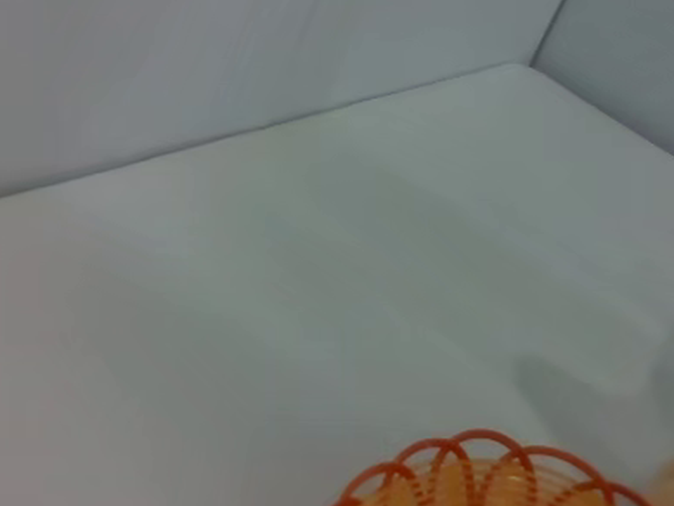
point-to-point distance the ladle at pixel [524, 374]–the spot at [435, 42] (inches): no ladle in view
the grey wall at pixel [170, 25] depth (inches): 20.7
